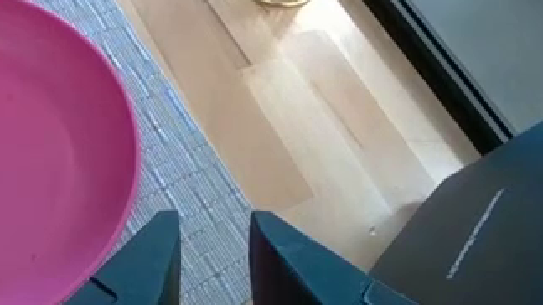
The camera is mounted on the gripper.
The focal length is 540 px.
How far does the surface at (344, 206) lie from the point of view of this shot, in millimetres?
It's roughly 339 mm from the lens.
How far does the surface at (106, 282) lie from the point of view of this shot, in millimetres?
It's roughly 71 mm from the lens.
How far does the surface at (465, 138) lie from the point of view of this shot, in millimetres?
It's roughly 407 mm from the lens.
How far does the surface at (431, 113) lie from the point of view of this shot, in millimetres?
It's roughly 407 mm from the lens.
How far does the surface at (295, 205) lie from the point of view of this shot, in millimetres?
It's roughly 326 mm from the lens.
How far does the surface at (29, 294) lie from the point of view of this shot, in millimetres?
It's roughly 227 mm from the lens.
